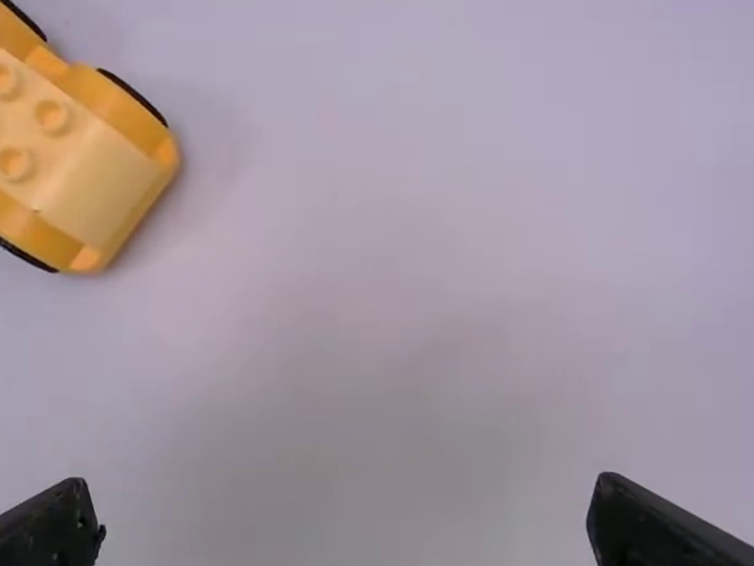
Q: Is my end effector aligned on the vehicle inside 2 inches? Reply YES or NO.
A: NO
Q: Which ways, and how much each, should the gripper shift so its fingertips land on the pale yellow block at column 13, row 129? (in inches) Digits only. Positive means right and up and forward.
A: [-3.5, 2.3, 2.9]
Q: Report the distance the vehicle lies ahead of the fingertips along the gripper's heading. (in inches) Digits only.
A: 2.9
